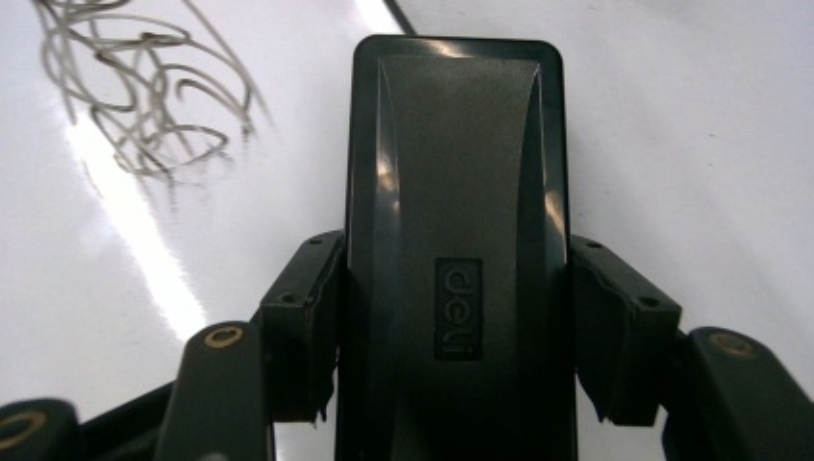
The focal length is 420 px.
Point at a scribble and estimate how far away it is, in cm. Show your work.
Pixel: (160, 143)
Edges: (58, 87), (256, 87)
Size in pixels = 256 − 58 = 198 px
Actual size ≈ 5.4 cm
Distance from the camera = focal length × actual size ÷ size in pixels = 420 × 5.4 ÷ 198 = 11.5 cm
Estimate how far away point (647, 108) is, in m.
0.133
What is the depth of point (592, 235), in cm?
12.5
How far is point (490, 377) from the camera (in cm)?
7.5
